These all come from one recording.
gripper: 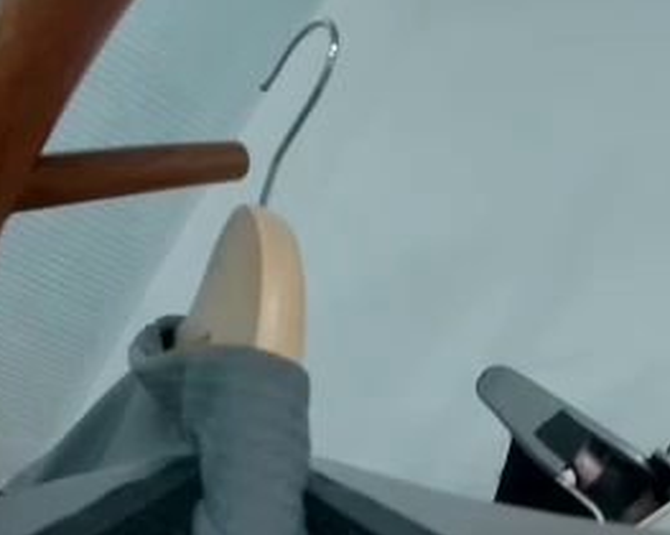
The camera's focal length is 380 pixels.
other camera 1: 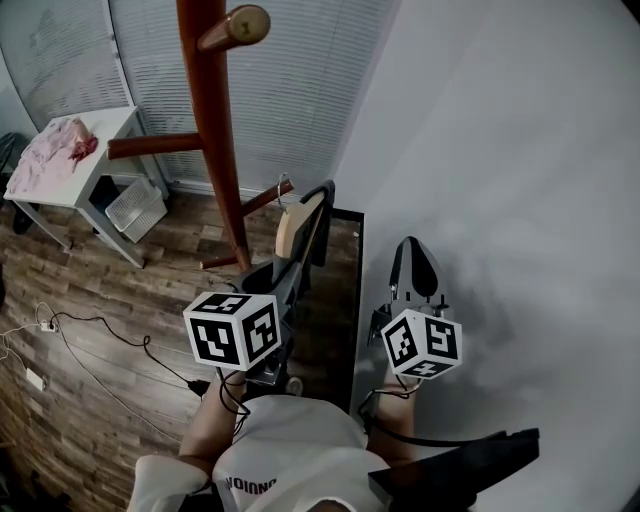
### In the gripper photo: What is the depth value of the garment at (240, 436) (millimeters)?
84

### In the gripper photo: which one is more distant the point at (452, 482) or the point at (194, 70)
point at (194, 70)

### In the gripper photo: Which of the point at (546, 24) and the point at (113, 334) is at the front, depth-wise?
point at (546, 24)

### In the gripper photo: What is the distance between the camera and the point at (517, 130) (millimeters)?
617

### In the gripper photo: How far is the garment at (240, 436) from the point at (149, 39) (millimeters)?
878

